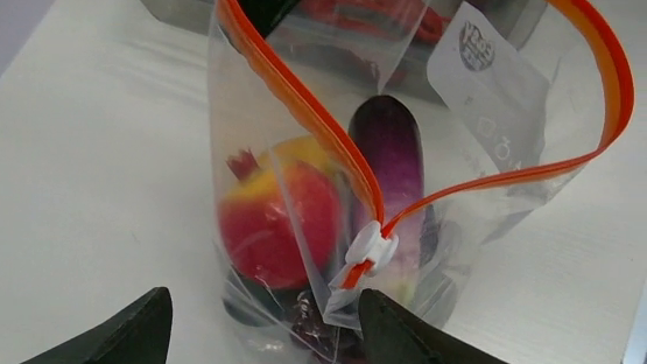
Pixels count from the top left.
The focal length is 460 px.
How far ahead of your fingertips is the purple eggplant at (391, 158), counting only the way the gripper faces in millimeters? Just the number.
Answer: 130
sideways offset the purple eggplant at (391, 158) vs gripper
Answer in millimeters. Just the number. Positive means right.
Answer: +69
